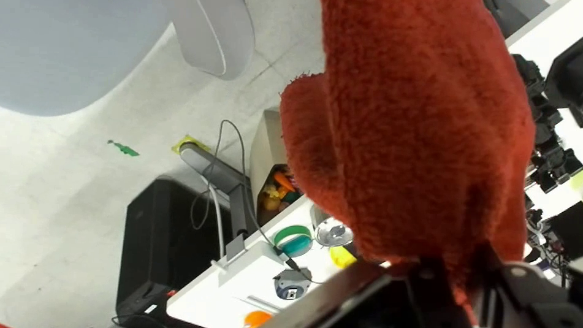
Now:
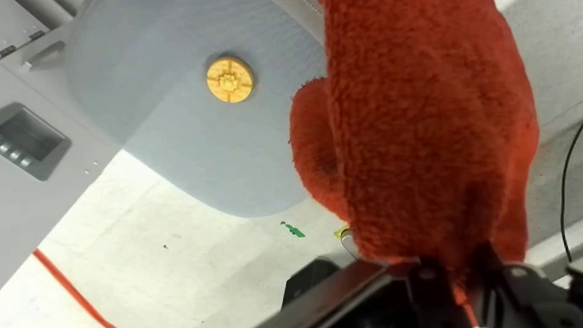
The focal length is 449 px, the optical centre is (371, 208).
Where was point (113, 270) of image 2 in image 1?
out of view
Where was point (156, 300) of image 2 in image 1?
out of view
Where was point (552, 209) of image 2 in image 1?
hidden
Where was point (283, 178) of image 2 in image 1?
[81, 64]
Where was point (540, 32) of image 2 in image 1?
out of view
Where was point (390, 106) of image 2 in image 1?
moved
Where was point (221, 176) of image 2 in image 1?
[1, 66]
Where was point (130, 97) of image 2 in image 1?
out of view
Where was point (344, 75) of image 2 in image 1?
moved
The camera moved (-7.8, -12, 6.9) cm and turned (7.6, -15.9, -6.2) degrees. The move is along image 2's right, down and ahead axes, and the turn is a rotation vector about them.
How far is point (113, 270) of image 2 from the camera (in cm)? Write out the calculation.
Same point in image 1: out of view, so can't triangulate
Depth by eye ≈ 162.5 cm
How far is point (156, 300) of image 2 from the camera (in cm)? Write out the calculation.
Same point in image 1: out of view, so can't triangulate
Depth by eye ≈ 172.9 cm
